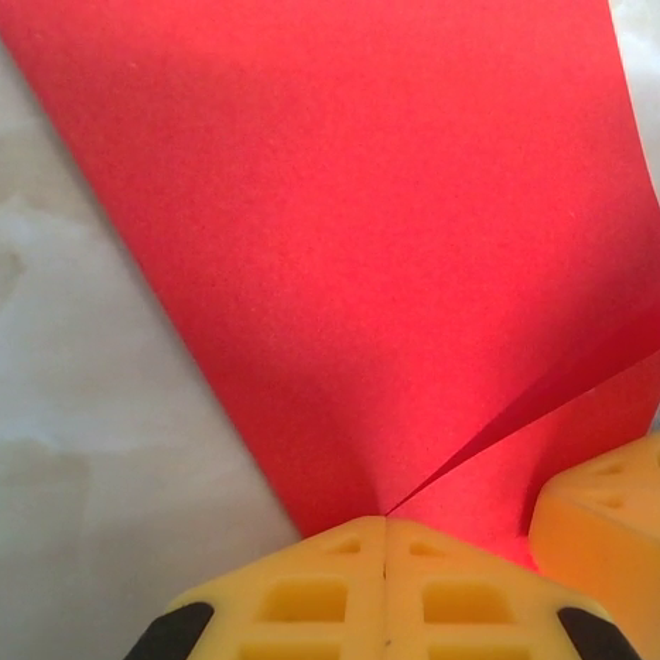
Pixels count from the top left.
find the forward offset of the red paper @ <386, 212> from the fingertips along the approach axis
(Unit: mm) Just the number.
17
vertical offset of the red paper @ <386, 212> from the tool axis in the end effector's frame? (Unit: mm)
52 up
